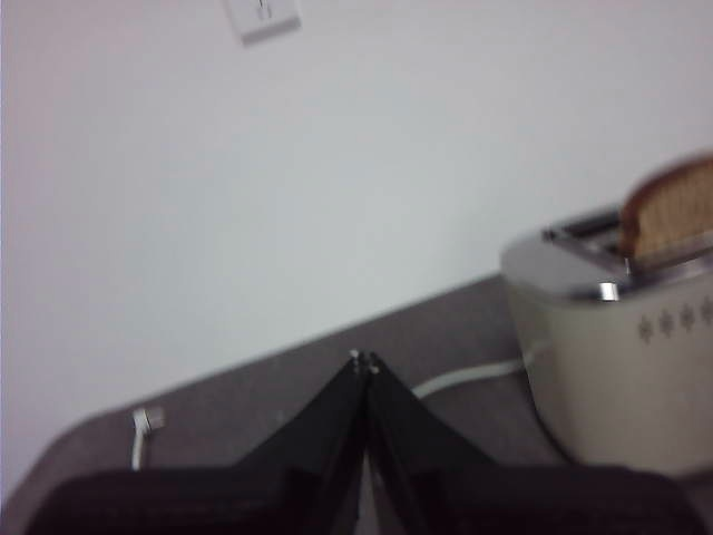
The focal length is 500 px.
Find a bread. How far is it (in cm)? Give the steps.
Location: (670, 211)
Edges: (655, 175), (680, 239)
Span in the image = sqrt((680 - 655)**2 + (239 - 175)**2) = 69 px
True span ~ 4.5 cm
Depth = focal length * true span / span in the image = 500 * 4.5 / 69 = 32.6 cm
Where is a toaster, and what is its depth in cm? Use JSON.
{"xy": [615, 329], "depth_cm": 31.5}
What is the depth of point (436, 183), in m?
0.790
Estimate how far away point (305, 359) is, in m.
0.757
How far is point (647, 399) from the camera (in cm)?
33.1
